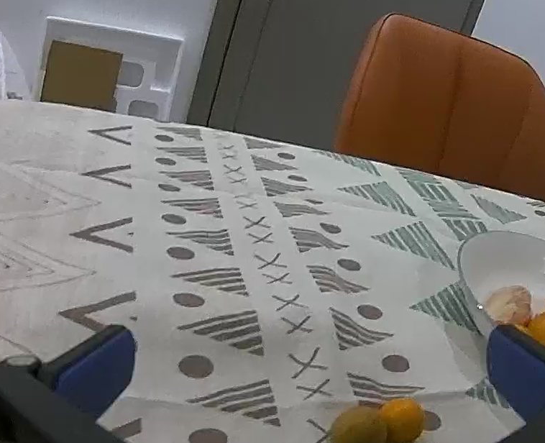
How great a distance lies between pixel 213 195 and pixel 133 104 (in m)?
1.37

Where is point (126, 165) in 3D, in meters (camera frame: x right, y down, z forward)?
(-0.123, -0.046, 0.437)

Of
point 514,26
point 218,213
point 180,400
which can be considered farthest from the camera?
point 514,26

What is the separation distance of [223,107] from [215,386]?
1591 mm

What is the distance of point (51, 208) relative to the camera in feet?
1.16

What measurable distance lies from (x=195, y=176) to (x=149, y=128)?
0.10 meters

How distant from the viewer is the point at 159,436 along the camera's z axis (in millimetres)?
228

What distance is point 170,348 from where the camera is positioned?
27.6 cm

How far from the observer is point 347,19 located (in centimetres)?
168.2

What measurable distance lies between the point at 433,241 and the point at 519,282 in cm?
8.6

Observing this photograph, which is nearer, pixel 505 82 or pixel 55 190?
pixel 55 190

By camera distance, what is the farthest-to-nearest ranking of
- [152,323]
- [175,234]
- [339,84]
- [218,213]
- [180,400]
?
[339,84]
[218,213]
[175,234]
[152,323]
[180,400]

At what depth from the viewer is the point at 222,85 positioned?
1742 millimetres

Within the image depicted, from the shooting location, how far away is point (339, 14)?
1.67 meters

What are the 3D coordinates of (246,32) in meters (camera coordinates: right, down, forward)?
(-0.091, -0.613, 1.662)

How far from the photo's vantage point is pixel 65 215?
35.3cm

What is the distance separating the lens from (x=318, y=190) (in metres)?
0.50

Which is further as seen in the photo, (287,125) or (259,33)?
(287,125)

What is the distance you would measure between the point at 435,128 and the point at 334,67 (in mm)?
977

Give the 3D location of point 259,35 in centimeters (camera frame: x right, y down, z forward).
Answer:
(-4.7, -60.5, 167.4)

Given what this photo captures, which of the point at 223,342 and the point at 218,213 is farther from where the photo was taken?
the point at 218,213

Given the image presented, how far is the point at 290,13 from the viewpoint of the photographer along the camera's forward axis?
164.9cm

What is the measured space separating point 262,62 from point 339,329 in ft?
4.99
